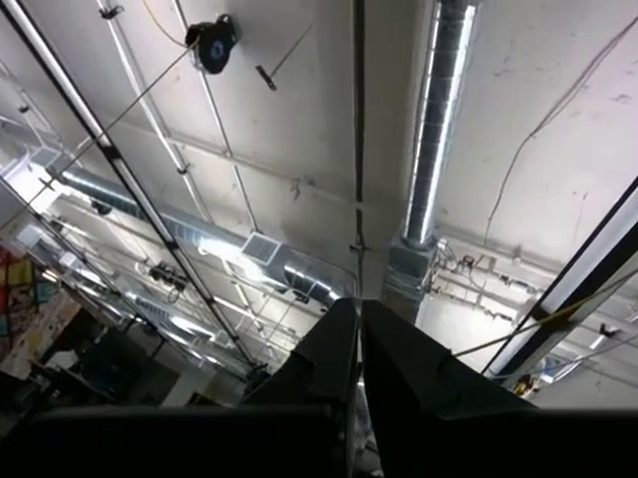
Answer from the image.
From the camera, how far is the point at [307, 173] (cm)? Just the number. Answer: 288.3
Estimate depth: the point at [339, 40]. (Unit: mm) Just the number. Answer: 2018
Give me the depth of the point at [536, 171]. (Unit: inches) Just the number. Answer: 83.4
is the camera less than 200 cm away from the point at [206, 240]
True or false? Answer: false
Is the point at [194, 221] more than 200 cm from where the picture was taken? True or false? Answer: true
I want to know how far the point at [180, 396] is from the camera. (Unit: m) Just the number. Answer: 4.595
